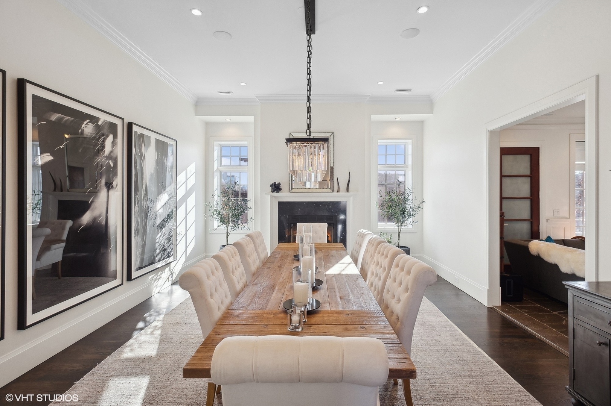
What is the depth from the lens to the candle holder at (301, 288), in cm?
195.0
